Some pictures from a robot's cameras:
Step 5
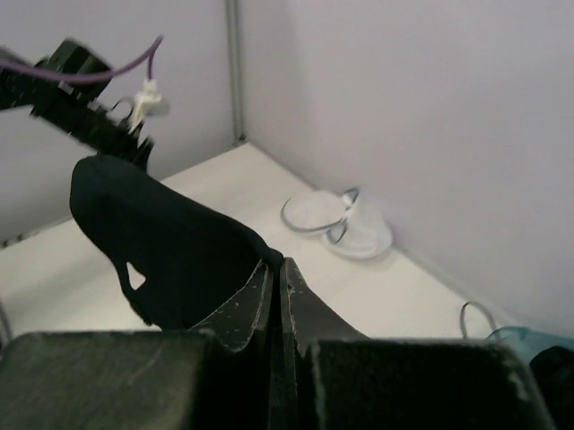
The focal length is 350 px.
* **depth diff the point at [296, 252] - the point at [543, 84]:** 302 millimeters.
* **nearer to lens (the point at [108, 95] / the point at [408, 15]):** The point at [408, 15].
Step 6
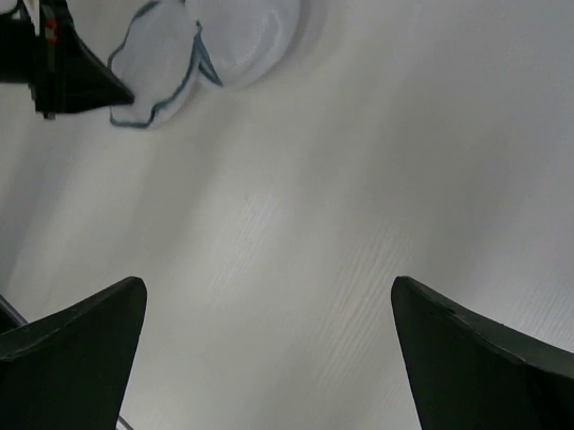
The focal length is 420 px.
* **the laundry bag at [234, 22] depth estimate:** 444 millimeters.
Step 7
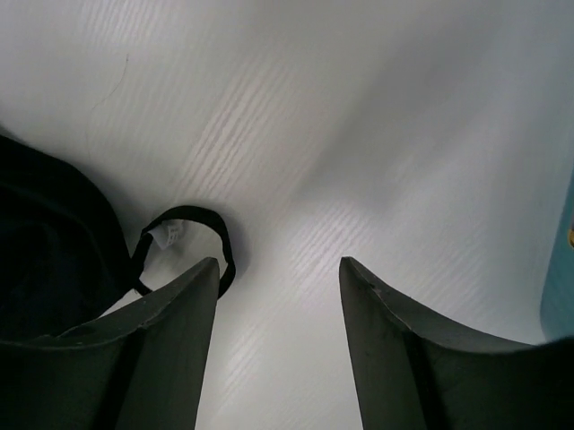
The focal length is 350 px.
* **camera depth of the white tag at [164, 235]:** 219 millimeters.
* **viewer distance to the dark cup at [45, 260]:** 226 millimeters.
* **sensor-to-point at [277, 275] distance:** 225 millimeters.
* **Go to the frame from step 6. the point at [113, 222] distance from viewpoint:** 508 millimeters.
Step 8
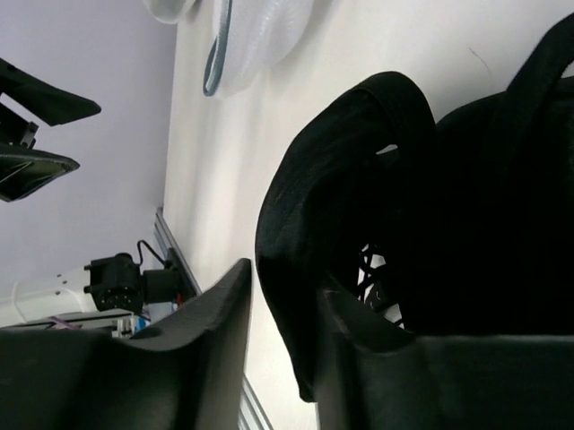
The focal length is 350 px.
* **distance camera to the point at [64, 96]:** 348 millimeters.
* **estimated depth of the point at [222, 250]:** 479 millimeters.
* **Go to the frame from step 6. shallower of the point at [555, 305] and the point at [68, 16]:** The point at [555, 305].
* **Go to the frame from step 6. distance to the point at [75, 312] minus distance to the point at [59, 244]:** -445 millimeters.
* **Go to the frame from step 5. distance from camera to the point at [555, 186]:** 516 millimeters.
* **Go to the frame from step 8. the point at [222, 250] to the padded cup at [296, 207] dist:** 371 millimeters.
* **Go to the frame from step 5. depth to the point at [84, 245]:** 765 millimeters.
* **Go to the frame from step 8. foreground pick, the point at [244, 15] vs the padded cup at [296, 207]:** The padded cup at [296, 207].
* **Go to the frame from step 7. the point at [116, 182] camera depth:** 219 millimeters.
